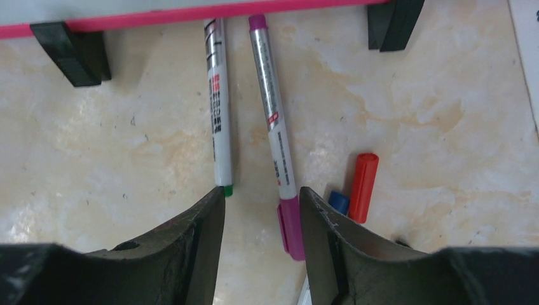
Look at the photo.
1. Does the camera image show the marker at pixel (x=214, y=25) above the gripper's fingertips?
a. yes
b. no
a
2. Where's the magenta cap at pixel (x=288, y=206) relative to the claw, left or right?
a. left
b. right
b
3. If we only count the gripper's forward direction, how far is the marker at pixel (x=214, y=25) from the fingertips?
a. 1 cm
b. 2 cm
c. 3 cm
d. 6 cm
d
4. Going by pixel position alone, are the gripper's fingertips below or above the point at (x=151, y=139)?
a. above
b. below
b
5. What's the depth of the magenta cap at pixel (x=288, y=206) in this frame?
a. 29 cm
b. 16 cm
b
